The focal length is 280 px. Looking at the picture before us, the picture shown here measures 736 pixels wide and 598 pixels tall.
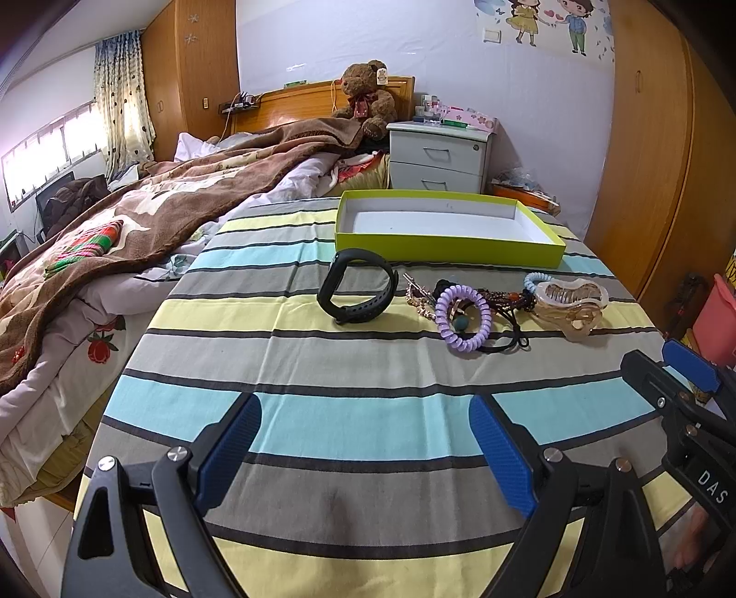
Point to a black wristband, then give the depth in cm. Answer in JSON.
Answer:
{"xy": [358, 292], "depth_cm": 26.2}

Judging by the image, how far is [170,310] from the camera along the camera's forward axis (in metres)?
0.250

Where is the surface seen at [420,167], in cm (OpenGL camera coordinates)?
(23.0, 60.4, -101.7)

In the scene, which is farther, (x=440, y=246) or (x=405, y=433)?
(x=440, y=246)

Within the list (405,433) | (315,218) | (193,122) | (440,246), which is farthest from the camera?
(193,122)

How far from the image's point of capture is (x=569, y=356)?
0.197 meters

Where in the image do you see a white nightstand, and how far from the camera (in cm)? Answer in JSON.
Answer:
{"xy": [439, 157], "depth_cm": 95.4}

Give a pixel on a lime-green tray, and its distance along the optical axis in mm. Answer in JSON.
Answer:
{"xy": [449, 252], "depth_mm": 288}

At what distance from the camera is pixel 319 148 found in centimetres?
86.3

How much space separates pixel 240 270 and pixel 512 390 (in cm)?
29.5

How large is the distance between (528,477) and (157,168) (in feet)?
7.372

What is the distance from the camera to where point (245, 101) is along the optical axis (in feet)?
4.849

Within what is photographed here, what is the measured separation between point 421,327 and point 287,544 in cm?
18.4

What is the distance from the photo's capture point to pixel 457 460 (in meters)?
0.145

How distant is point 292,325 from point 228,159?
4.019 feet

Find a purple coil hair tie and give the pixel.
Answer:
(463, 318)

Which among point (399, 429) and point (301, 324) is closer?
point (399, 429)

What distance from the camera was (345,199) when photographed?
38.6cm

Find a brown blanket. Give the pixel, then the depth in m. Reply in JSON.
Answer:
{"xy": [138, 216], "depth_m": 0.689}

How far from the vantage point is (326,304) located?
22.1cm

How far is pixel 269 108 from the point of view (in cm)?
152.6

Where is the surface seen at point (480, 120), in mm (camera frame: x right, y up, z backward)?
(539, 910, -1000)
